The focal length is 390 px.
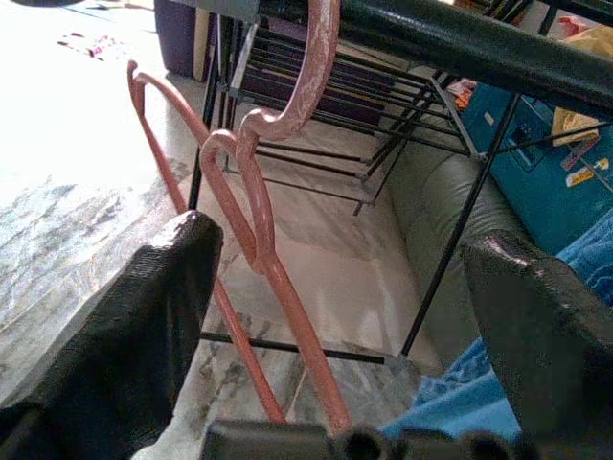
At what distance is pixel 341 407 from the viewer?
13.9 centimetres

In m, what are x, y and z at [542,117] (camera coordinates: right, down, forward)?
(0.472, -0.219, 0.775)

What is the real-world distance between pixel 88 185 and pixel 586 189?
1.177m

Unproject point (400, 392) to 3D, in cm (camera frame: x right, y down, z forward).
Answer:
(22.4, 39.4, 92.4)

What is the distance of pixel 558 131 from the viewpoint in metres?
0.725

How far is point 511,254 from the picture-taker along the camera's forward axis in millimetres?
83

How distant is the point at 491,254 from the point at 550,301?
0.022 metres

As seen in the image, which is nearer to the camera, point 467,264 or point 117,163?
point 467,264

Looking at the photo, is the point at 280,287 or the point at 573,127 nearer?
the point at 280,287

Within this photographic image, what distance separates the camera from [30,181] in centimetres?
104.9

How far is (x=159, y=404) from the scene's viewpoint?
0.234ft

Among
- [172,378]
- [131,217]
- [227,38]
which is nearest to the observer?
[172,378]

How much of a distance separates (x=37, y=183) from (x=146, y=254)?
3.957 feet

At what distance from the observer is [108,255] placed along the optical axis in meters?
0.954

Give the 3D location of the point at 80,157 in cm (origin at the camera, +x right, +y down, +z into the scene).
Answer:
(-67.9, -20.8, 116.5)

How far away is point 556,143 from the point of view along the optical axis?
727 millimetres

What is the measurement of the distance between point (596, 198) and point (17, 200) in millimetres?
1270

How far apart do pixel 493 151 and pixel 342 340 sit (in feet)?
1.830

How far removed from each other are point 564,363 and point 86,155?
1.341 m

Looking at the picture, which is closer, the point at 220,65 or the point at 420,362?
the point at 220,65

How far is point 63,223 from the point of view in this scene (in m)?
0.983

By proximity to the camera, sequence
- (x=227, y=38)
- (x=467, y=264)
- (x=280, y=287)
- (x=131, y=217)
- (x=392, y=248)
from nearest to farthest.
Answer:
(x=467, y=264) < (x=280, y=287) < (x=227, y=38) < (x=131, y=217) < (x=392, y=248)

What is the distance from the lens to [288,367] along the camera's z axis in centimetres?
88.1
